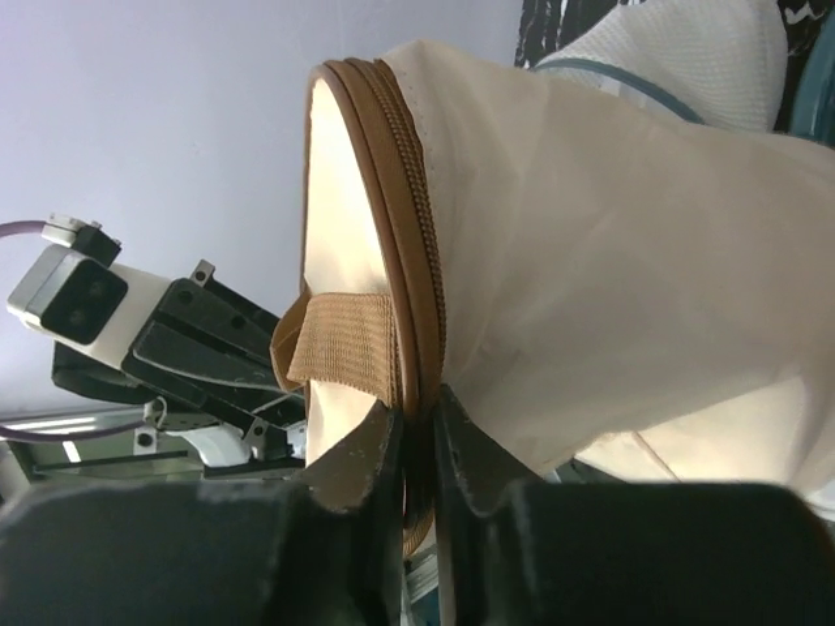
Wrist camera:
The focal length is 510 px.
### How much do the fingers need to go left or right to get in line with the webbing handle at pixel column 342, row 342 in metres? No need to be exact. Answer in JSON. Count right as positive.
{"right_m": -0.02}

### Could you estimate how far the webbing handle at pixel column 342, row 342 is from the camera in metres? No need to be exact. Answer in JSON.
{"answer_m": 0.15}

